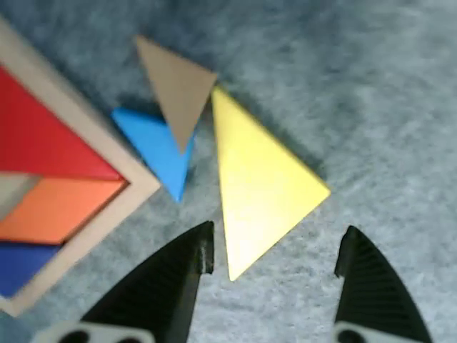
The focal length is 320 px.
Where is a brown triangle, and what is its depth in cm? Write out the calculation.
Location: (181, 83)
Edge pixels: (156, 95), (213, 73)
Apparent size = √((213 - 156)² + (95 - 73)²) = 61 px
Physical size ≈ 2.4 cm
Distance from the camera = focal length × physical size / apparent size = 320 × 2.4 / 61 = 12.6 cm
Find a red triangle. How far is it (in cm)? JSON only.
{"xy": [38, 146], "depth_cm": 13.6}
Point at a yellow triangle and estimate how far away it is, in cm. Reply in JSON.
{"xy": [270, 189], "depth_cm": 14.3}
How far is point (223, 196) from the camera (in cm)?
14.5
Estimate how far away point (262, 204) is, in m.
0.146
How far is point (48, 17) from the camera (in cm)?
12.5
